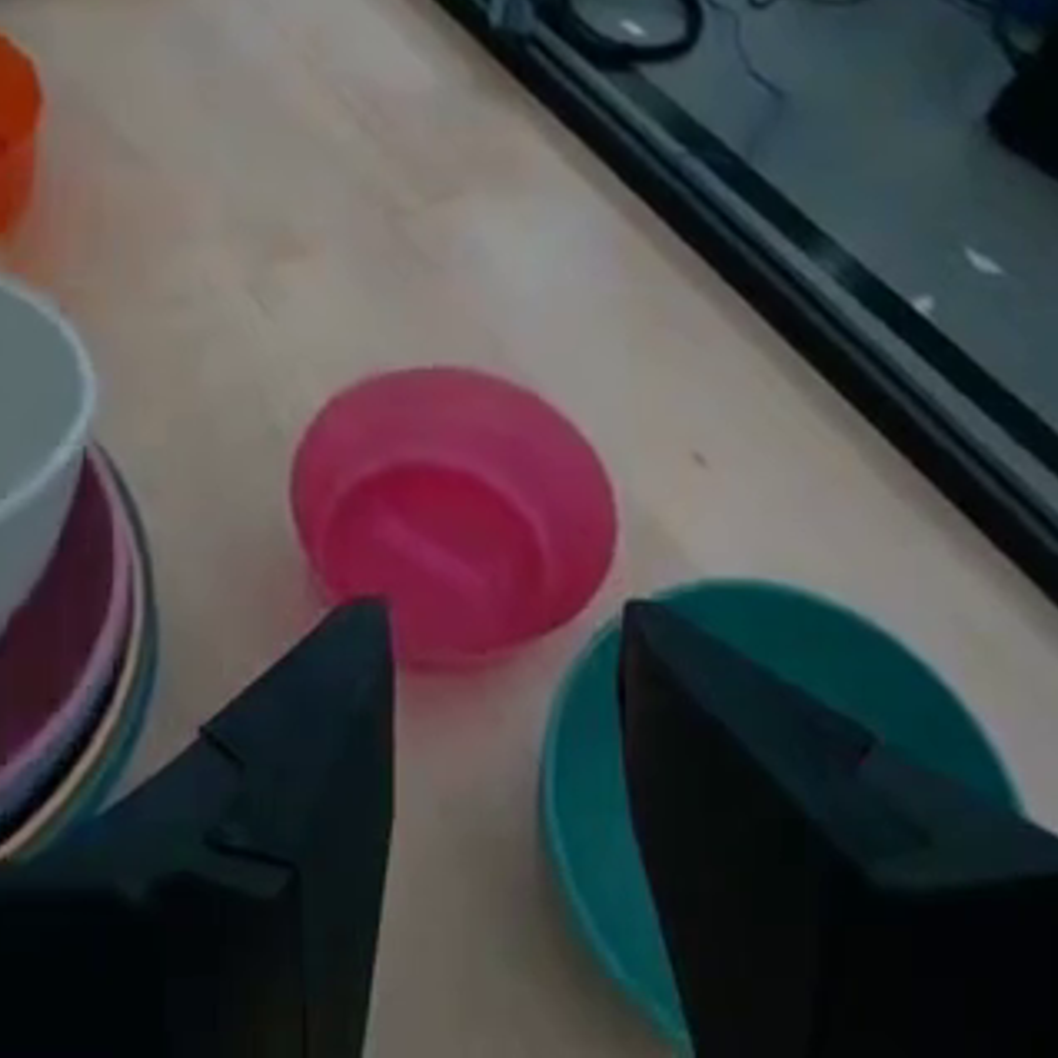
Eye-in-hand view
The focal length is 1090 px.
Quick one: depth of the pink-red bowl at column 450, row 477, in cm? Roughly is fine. 45cm
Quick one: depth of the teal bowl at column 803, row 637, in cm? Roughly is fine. 36cm
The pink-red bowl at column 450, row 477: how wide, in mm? 114mm
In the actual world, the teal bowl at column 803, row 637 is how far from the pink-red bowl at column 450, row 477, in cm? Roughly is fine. 15cm
